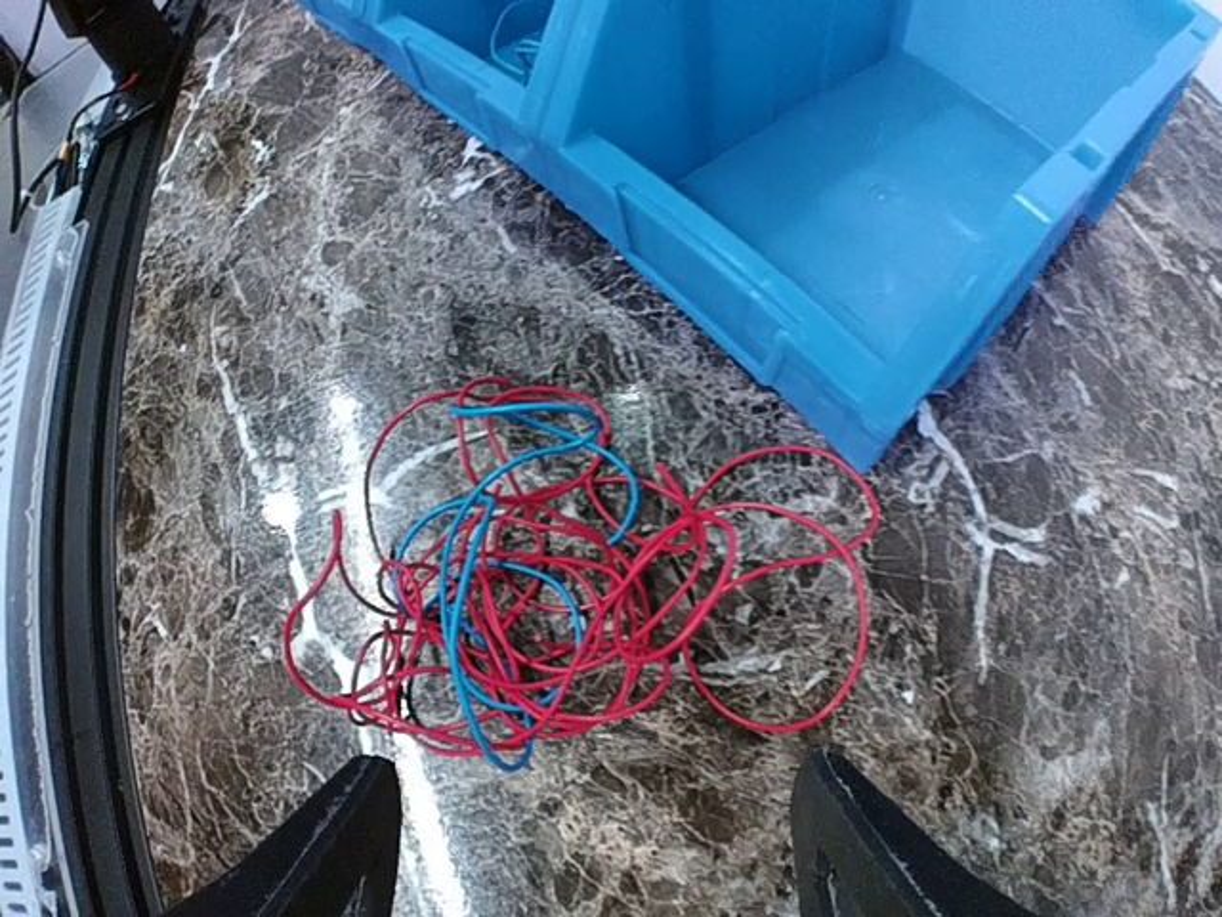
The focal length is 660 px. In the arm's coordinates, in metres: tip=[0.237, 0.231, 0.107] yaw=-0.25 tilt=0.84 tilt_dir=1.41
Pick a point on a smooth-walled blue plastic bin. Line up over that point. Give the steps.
Smooth-walled blue plastic bin: pixel (846, 180)
Going straight down, the gripper lands at: (628, 754)
Error right in the image ≈ 0.099 m
Error up in the image ≈ 0.216 m
Image right, in the arm's axes = (cos(yaw), sin(yaw)) = (cos(-0.25), sin(-0.25)) = (0.969, -0.247)
Image up, in the arm's axes = (-sin(yaw), cos(yaw)) = (0.247, 0.969)
Move = error right · image right + error up · image up = 0.099 · (0.969, -0.247) + 0.216 · (0.247, 0.969) = (0.149, 0.185) m
Target = tip + move = (0.237, 0.231) + (0.149, 0.185) = (0.386, 0.416) m
Distance to move = √(0.149² + 0.185²) = 0.238 m
Lined up before the move (within 0.02 m)? 0.238 ≥ 0.02, so no
